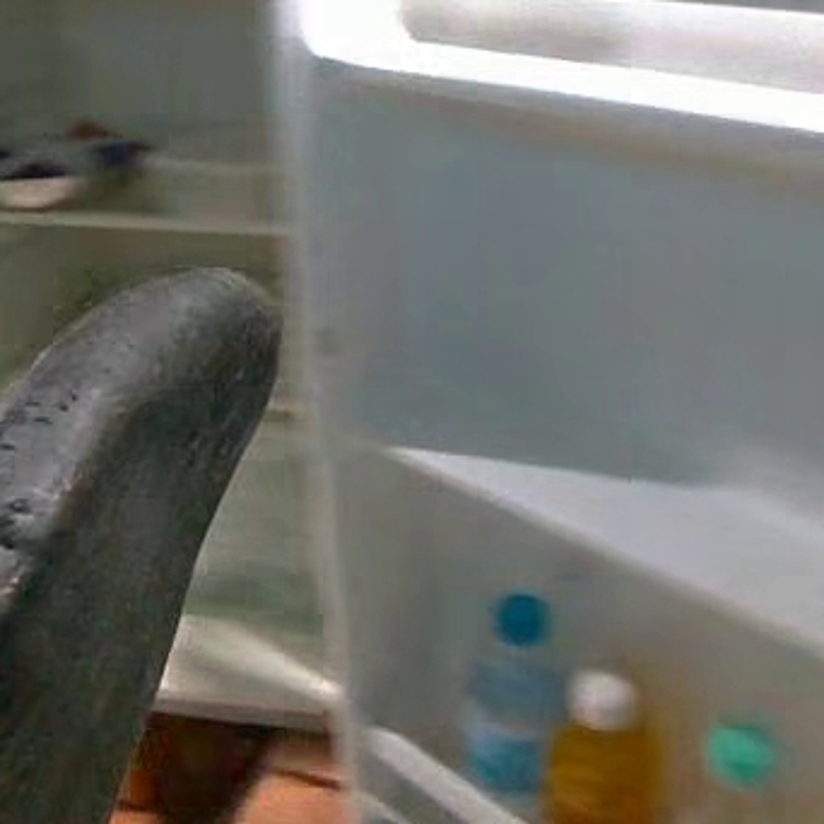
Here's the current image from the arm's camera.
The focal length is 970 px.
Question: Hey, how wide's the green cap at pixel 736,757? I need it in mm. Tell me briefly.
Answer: 33 mm wide.

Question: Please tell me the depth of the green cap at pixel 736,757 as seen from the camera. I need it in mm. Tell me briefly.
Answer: The depth is 478 mm.

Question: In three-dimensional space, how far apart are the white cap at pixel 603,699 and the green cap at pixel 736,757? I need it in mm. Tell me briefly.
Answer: Approximately 74 mm.

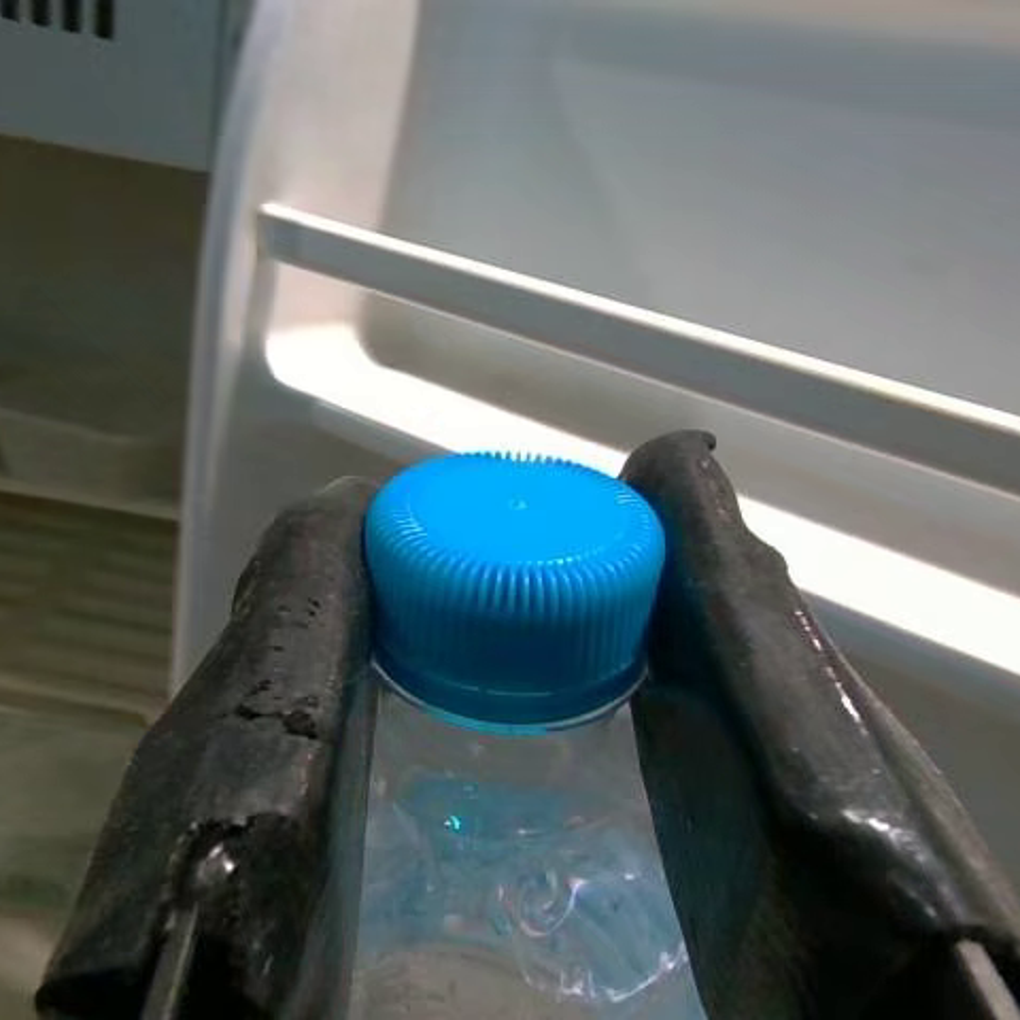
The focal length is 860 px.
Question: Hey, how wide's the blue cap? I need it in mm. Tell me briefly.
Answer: 26 mm wide.

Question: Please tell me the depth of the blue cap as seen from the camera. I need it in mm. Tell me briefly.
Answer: The depth is 72 mm.

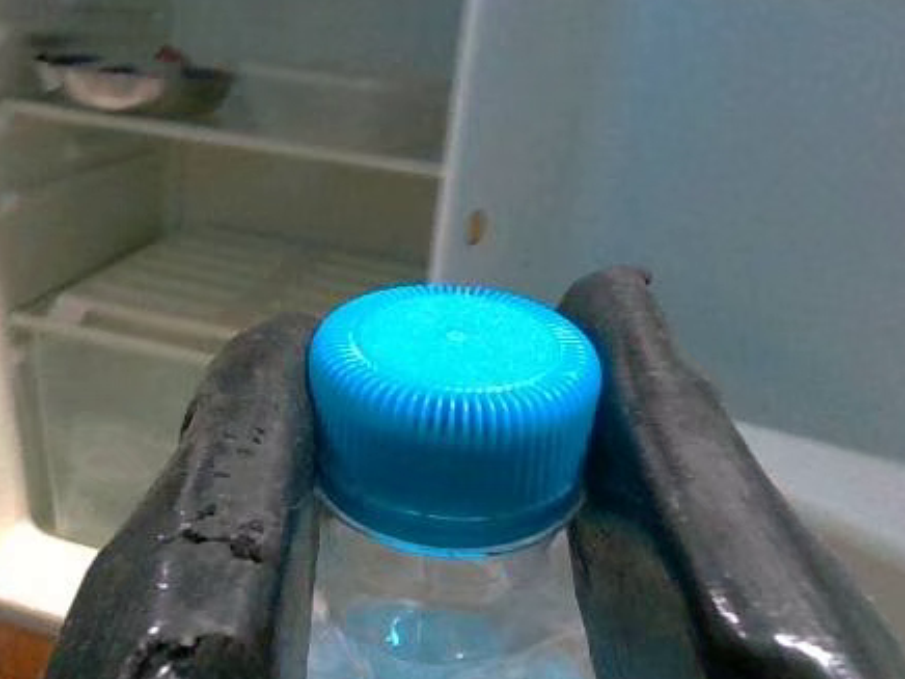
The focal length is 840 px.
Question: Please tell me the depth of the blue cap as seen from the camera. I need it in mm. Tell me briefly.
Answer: The depth is 72 mm.

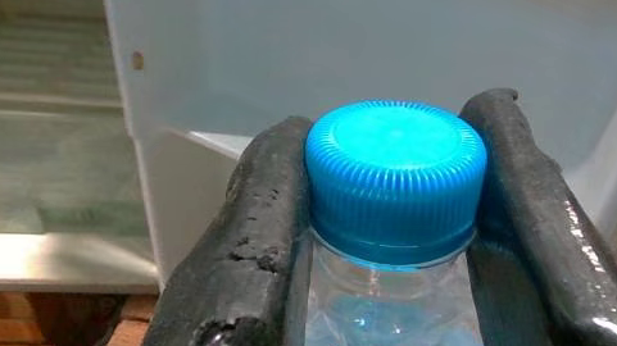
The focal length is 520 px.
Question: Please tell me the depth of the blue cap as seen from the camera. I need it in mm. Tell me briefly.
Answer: The depth is 74 mm.

